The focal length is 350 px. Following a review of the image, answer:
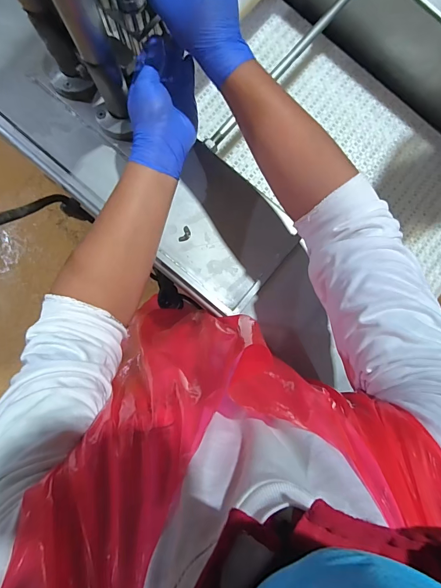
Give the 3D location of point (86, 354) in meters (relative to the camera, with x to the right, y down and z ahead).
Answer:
(-0.125, 0.056, 0.332)

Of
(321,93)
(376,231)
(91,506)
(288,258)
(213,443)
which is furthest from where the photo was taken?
(321,93)

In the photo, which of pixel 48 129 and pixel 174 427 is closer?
pixel 174 427

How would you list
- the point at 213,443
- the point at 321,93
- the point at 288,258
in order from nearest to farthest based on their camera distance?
the point at 213,443 → the point at 288,258 → the point at 321,93

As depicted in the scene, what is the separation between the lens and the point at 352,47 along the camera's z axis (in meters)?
0.684

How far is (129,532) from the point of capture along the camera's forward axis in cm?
19.6

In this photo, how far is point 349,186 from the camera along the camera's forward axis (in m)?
0.338

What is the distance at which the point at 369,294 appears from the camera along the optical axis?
307mm

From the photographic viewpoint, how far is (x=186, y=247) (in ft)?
1.665

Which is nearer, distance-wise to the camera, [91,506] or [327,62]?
[91,506]

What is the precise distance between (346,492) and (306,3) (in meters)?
0.841

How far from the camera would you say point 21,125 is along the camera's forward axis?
1.640 ft

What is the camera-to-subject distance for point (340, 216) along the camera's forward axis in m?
0.342

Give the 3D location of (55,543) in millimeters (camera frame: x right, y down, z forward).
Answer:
(-84, 128, 185)

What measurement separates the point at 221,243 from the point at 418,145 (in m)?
0.488

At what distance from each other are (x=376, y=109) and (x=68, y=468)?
78.4 cm

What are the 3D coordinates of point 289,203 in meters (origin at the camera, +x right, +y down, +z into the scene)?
(0.078, -0.102, 0.389)

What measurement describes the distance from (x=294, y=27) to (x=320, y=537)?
84.7 cm

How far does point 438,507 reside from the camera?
19.5 cm

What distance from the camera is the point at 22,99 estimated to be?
50.5cm

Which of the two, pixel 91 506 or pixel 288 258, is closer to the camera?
pixel 91 506

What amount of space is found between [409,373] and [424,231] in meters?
0.521

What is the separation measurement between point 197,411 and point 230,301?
0.255m
